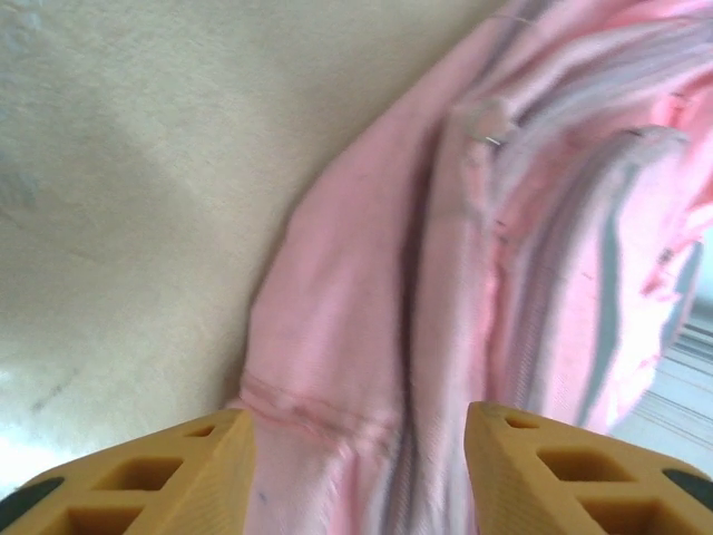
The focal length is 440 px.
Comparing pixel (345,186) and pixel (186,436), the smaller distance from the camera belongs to pixel (186,436).
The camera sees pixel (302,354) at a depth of 13.3 centimetres.
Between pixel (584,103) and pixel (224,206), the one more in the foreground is pixel (224,206).
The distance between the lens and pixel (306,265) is 13.9 centimetres.
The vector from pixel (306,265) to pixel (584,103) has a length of 12.1 centimetres.
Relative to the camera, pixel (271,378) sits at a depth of 13.4 centimetres.
